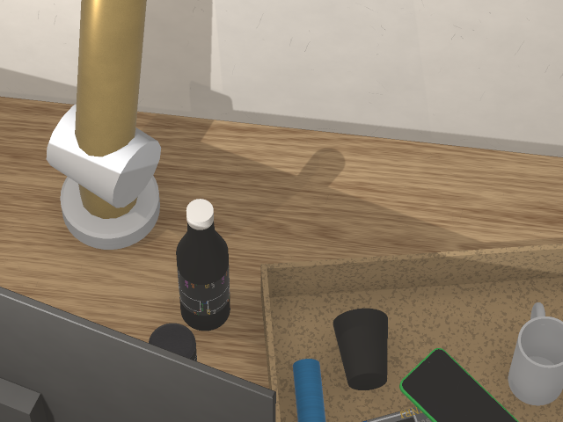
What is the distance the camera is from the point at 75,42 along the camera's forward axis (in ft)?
7.764

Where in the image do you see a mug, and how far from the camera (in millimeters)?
[542, 351], 2194 millimeters

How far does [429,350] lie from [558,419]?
17.2 cm

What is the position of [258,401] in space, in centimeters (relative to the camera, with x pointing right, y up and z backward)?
(-2.1, -17.2, -168.1)

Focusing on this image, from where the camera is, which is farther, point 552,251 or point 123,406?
point 552,251

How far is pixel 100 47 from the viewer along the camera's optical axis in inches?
79.59

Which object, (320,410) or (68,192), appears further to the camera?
(68,192)

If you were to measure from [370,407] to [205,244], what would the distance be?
28.6 centimetres

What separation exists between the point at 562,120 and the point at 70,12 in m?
0.639

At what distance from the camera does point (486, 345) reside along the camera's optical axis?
2219 mm

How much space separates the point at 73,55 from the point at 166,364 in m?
0.793

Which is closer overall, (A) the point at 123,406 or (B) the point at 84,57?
(A) the point at 123,406

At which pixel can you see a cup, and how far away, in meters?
[363,347], 2.150 meters

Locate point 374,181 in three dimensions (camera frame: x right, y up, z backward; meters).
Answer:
(0.117, 0.037, -2.340)

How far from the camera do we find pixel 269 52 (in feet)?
7.652

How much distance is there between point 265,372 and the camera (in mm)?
2202

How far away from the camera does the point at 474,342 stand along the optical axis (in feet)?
7.286

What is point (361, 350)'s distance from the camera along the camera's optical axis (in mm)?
2149

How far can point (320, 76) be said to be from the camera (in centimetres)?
236.3
